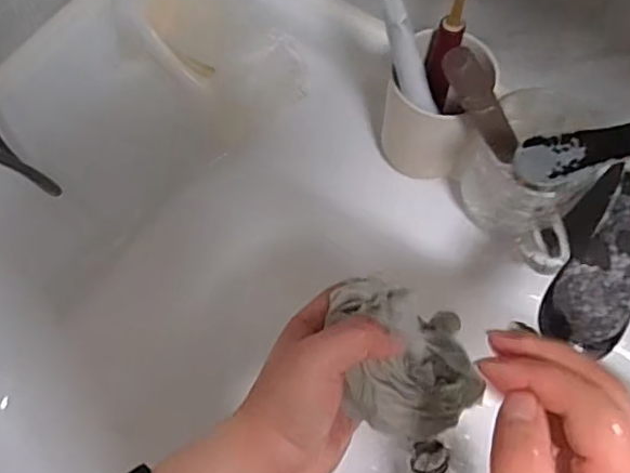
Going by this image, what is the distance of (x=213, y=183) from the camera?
0.542 m

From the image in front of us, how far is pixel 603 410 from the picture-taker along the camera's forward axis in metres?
0.239

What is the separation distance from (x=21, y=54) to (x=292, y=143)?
9.14 inches

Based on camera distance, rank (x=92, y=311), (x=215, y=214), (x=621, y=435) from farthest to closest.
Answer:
(x=215, y=214), (x=92, y=311), (x=621, y=435)

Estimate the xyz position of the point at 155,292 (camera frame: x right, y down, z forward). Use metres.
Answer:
(-0.131, 0.046, 0.528)

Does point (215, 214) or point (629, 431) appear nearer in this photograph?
point (629, 431)

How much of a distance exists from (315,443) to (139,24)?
1.157 feet

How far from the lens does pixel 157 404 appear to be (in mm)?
526

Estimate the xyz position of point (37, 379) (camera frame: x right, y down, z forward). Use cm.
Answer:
(-20.1, 10.3, 46.7)

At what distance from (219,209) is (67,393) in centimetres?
18.6

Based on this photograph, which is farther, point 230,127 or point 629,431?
point 230,127

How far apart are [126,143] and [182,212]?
0.231 feet

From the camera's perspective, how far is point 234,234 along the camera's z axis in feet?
1.825

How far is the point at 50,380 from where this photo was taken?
0.473 metres

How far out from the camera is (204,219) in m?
0.543

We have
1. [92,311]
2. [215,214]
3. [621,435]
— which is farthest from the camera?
[215,214]

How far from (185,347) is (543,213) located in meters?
0.306

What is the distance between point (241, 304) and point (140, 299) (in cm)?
8.9

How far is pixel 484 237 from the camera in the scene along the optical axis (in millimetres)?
488

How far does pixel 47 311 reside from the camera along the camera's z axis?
479 mm

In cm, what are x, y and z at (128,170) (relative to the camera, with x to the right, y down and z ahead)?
(-14.7, -5.2, 50.8)

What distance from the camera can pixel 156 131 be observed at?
514mm

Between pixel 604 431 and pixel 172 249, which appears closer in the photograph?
pixel 604 431
